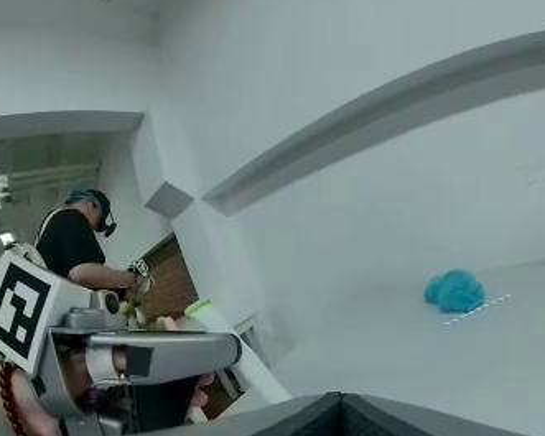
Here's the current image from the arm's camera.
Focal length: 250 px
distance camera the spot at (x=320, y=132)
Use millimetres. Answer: 1102
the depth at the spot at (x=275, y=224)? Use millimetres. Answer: 1376
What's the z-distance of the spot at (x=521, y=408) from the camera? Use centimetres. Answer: 14.2
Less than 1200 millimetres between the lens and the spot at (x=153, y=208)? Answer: no
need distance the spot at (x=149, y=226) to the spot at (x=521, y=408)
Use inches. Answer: 102.7
